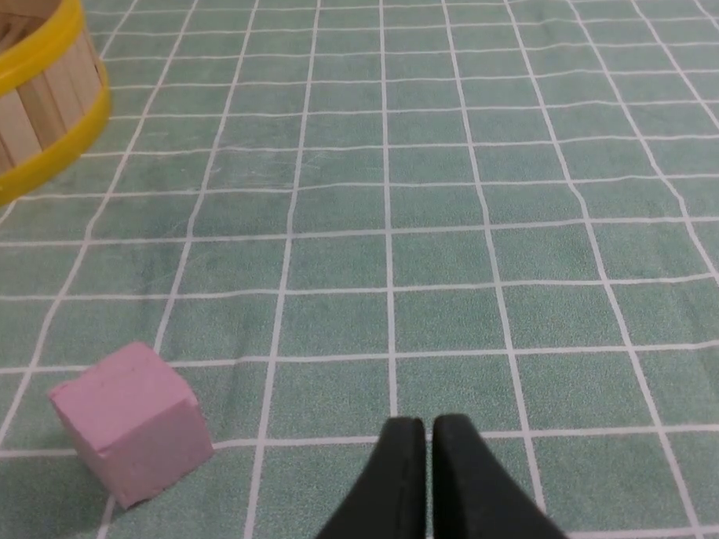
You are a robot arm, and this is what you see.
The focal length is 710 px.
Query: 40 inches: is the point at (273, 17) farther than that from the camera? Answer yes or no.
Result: No
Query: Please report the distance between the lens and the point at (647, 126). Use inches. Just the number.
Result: 16
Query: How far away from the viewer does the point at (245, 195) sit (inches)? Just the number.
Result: 15
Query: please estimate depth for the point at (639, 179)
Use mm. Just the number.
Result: 376
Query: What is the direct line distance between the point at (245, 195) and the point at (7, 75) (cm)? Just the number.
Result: 13
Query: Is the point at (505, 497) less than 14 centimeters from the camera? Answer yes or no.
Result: Yes
